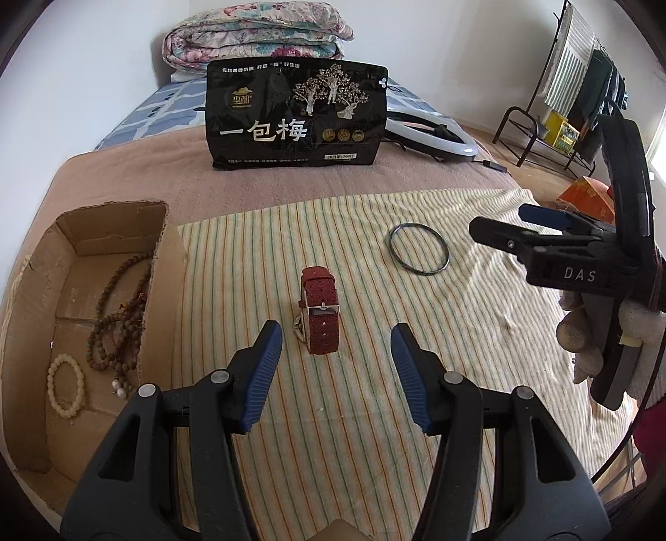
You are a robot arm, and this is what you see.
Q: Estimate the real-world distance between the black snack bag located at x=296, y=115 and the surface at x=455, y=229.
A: ~24.5 cm
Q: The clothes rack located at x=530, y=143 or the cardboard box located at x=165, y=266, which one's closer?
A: Looks like the cardboard box.
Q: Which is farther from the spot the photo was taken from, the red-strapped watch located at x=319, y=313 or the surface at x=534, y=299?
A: The surface at x=534, y=299 is farther.
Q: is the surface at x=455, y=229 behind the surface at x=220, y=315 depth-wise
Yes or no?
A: Yes
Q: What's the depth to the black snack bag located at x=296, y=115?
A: Close to 28.4 cm.
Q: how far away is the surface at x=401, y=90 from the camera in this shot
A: About 81.1 cm from the camera.
